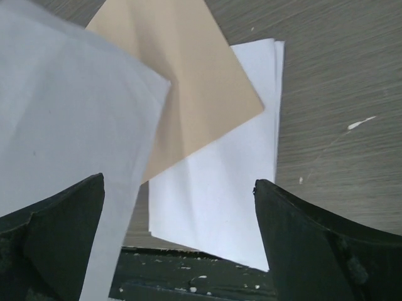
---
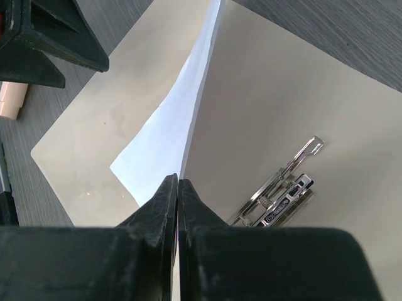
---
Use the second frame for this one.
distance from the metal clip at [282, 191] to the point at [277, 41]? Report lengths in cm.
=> 14.7
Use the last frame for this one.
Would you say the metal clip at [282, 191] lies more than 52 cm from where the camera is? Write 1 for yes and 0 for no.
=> 0
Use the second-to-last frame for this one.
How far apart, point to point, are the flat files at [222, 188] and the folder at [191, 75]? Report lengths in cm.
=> 16.7
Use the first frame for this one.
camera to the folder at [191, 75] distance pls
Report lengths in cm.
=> 38.8
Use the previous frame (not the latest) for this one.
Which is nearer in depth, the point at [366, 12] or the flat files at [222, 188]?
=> point at [366, 12]
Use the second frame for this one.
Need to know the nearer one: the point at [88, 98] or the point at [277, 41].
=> point at [277, 41]
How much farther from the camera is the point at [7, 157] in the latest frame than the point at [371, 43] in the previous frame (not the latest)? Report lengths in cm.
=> 9.2
